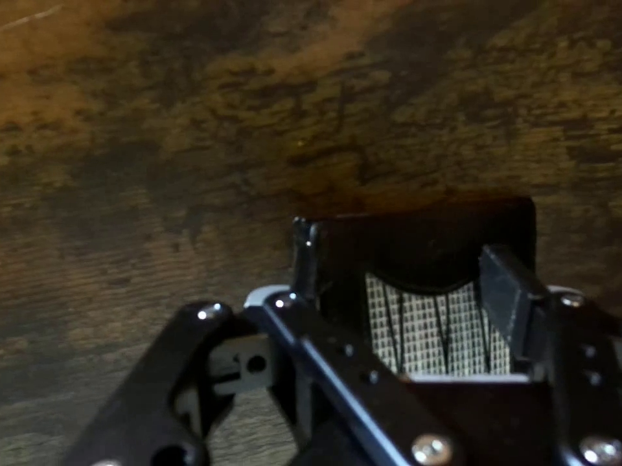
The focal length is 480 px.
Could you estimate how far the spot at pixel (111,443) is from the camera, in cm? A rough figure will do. 8 centimetres
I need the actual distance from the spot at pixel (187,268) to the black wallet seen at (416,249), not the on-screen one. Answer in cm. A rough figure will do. 8 centimetres
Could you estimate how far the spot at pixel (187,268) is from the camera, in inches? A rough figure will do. 7 inches
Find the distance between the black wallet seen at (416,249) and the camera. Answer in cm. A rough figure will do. 16 centimetres
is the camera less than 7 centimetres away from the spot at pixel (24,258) no
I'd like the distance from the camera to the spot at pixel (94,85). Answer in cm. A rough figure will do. 16 centimetres
